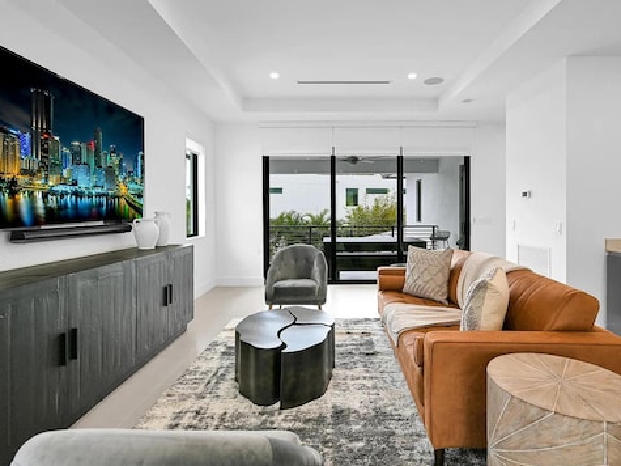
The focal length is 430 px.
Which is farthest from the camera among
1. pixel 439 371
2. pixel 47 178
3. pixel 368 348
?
pixel 368 348

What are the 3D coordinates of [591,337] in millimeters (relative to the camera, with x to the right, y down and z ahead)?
(1291, 477, 1925)

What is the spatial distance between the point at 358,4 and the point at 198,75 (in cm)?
195

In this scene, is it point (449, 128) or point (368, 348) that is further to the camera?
point (449, 128)

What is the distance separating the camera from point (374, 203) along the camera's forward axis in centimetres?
722

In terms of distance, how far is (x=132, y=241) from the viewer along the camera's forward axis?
4213mm

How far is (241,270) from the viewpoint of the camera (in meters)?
7.16

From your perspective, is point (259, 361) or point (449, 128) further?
point (449, 128)

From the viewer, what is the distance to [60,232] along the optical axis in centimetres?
307

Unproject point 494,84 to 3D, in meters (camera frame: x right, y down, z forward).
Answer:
(2.13, -1.72, 4.83)

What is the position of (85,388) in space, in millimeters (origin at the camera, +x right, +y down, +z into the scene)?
(-1334, 920, 2661)

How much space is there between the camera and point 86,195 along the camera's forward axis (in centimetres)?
341

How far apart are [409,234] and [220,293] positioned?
325 cm

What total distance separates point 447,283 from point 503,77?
250 cm

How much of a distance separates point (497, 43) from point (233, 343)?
3.75 m

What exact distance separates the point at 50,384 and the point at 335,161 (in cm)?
544

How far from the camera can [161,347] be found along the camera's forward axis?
12.6ft

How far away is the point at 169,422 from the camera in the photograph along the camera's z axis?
2532mm

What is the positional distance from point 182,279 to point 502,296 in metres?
3.03

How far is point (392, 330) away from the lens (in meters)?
2.99

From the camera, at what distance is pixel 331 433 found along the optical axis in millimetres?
2347

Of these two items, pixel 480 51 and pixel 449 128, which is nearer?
pixel 480 51

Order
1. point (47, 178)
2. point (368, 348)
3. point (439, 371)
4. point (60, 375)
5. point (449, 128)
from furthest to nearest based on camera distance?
1. point (449, 128)
2. point (368, 348)
3. point (47, 178)
4. point (60, 375)
5. point (439, 371)
